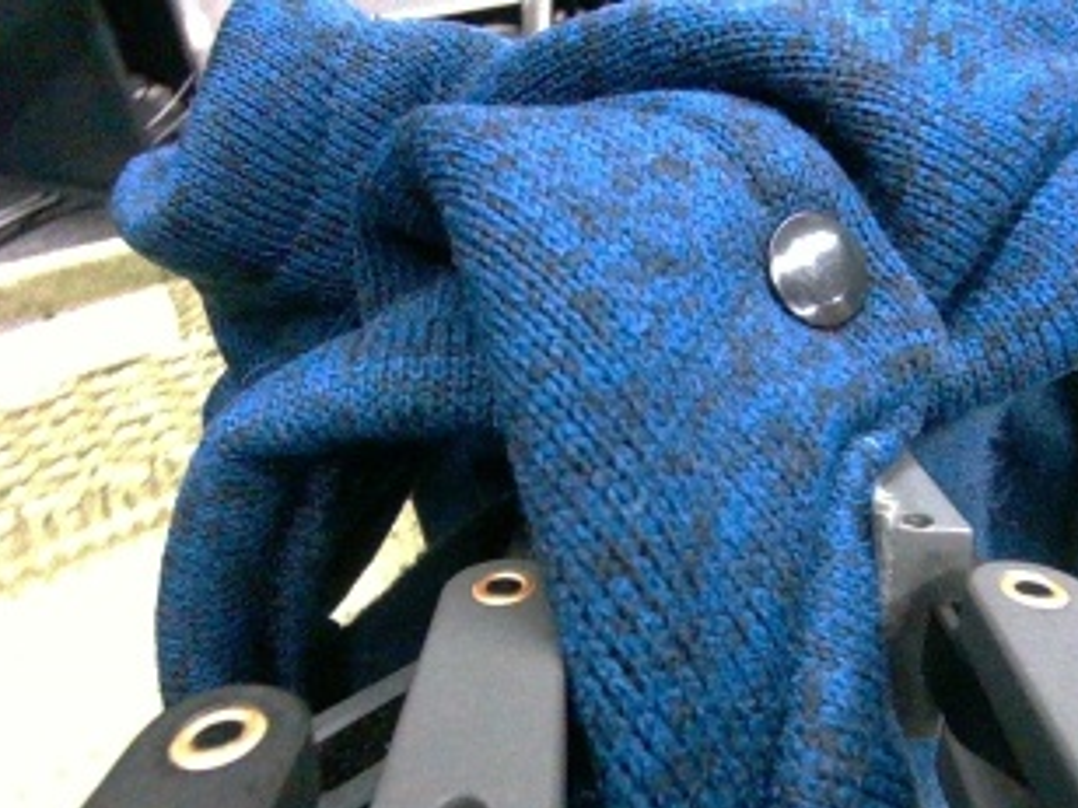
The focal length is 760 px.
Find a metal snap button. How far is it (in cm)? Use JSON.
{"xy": [817, 267], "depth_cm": 7.9}
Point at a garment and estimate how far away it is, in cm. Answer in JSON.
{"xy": [701, 526], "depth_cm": 7.0}
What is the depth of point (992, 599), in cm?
7.0
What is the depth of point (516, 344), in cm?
7.0
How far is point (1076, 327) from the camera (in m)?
0.083
